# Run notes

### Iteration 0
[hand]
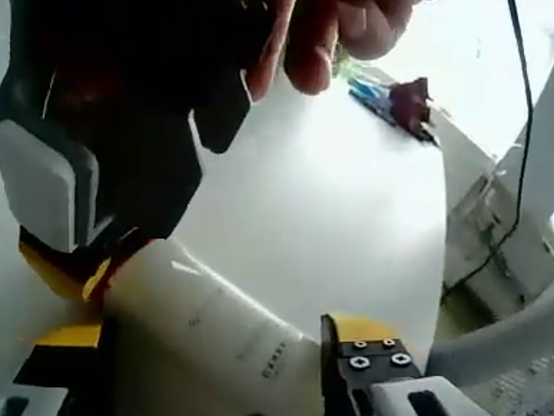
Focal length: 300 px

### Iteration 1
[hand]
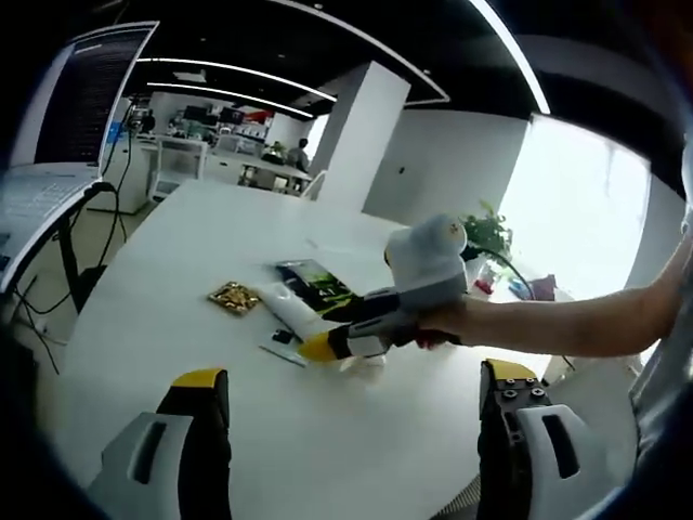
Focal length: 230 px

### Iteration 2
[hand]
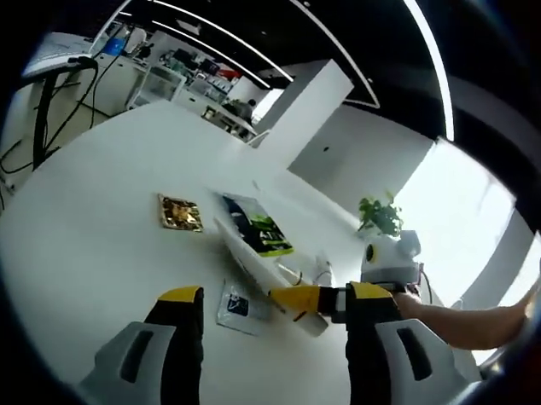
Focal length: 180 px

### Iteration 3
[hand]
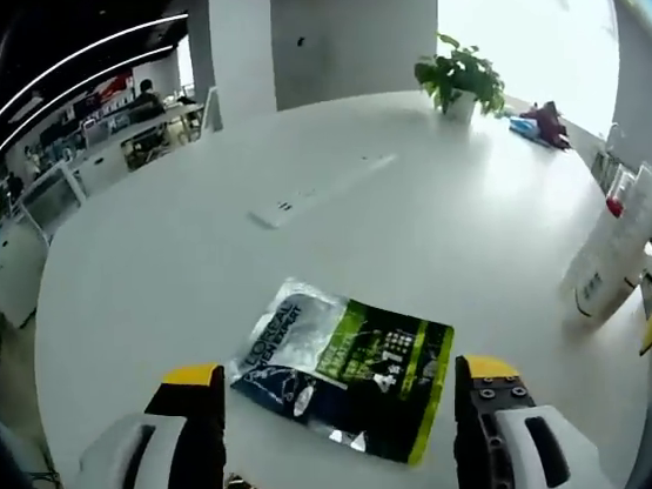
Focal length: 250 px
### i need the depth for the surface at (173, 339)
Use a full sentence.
From the viewpoint of this photo, the surface at (173, 339) is 18.9 cm away.

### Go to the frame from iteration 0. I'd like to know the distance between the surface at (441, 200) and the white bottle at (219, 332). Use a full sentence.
The actual distance between the surface at (441, 200) and the white bottle at (219, 332) is close to 57.0 cm.

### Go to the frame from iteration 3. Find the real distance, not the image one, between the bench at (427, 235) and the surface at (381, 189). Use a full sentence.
The surface at (381, 189) lies at a distance from the bench at (427, 235) of about 11.6 cm.

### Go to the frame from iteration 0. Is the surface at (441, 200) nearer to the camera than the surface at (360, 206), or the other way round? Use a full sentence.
Of the surface at (360, 206) and the surface at (441, 200), the camera is closer to the surface at (360, 206).

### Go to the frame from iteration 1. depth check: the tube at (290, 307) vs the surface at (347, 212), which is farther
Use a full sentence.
Out of the tube at (290, 307) and the surface at (347, 212), the one further from the camera is the surface at (347, 212).

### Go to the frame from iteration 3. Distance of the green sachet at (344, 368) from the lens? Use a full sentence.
Along the camera's viewing axis, the green sachet at (344, 368) is 16.7 cm out.

